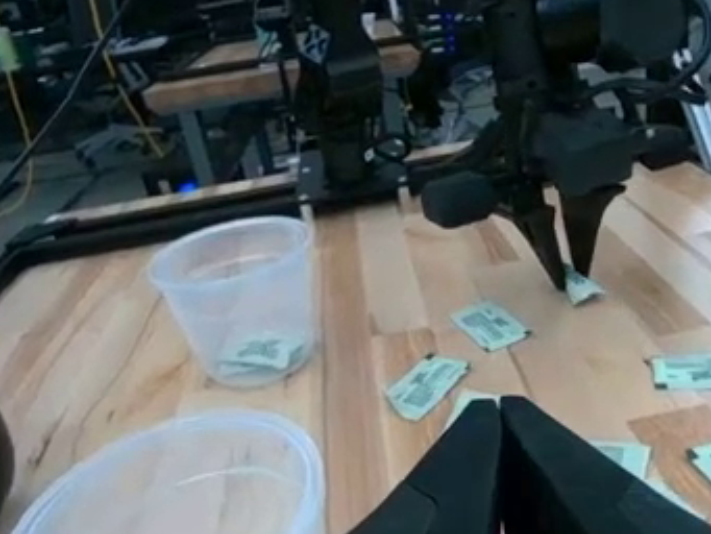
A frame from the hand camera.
Operator: what depth is the small sachet at (580, 288) at
a) 27.1cm
b) 15.2cm
c) 86.1cm
d) 48.3cm
Robot: d
Operator: what depth is the point at (511, 247) at
a) 26.8cm
b) 283.1cm
c) 58.8cm
d) 129.1cm
Robot: c
Operator: what depth is the point at (447, 195) at
a) 46.3cm
b) 30.4cm
Robot: a
Operator: what depth is the point at (451, 151) at
a) 159.4cm
b) 80.0cm
c) 317.5cm
Robot: b
